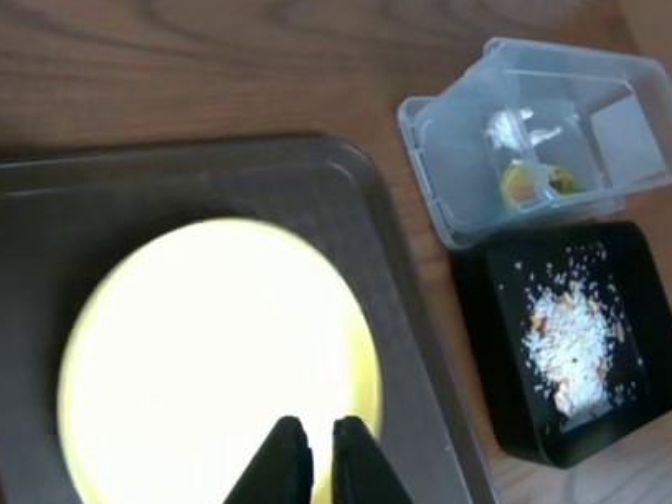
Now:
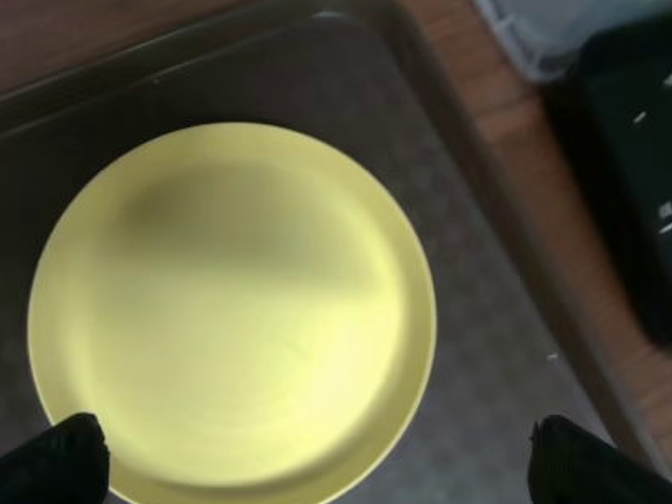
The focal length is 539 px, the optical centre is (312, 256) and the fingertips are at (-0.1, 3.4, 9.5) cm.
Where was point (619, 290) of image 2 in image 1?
[486, 403]
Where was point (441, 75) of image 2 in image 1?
[401, 228]
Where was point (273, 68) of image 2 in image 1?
[288, 192]
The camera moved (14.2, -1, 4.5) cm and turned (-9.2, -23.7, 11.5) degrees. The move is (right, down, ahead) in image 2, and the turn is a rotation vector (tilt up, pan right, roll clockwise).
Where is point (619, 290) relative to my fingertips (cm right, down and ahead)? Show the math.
Same point in image 1: (486, 403)
Lens distortion: small
With the camera's turn undone = (486, 403) rotated by (9.2, 23.7, -11.5) degrees = (805, 268)
Parallax in x = 805 - 619 = 186 px
Pixels from centre = 805 - 312 = 493 px
Depth = (focal length × move right - pixels from centre × move ahead) / parallax = (539 × 14.2 - 493 × 4.5) / 186 = (7653.8 - 2218.5) / 186 = 5435.3 / 186 = 29.2 cm
Right of the camera ≈ 16.8 cm
Down from the camera ≈ 1.8 cm
From the fingertips = (right, down, depth) - fingertips = (16.8, 1.8, 29.2) - (-0.1, 3.4, 9.5) = (16.9, -1.6, 19.7) cm
Between the fingers? no
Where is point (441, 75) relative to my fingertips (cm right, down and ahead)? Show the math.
Same point in image 1: (401, 228)
Lens distortion: small
With the camera's turn undone = (401, 228) rotated by (9.2, 23.7, -11.5) degrees = (649, 79)
Parallax in x = 649 - 441 = 208 px
Pixels from centre = 649 - 312 = 337 px
Depth = (focal length × move right - pixels from centre × move ahead) / parallax = (539 × 14.2 - 337 × 4.5) / 208 = (7653.8 - 1516.5) / 208 = 6137.3 / 208 = 29.5 cm
Right of the camera = (x - centre x) × depth / focal length = (441 - 312) × 29.5 / 539 = 7.1 cm
Down from the camera = (y - centre y) × depth / focal length = (75 - 256) × 29.5 / 539 = -9.9 cm
From the fingertips = (right, down, depth) - fingertips = (7.1, -9.9, 29.5) - (-0.1, 3.4, 9.5) = (7.2, -13.3, 20.0) cm
Between the fingers? no
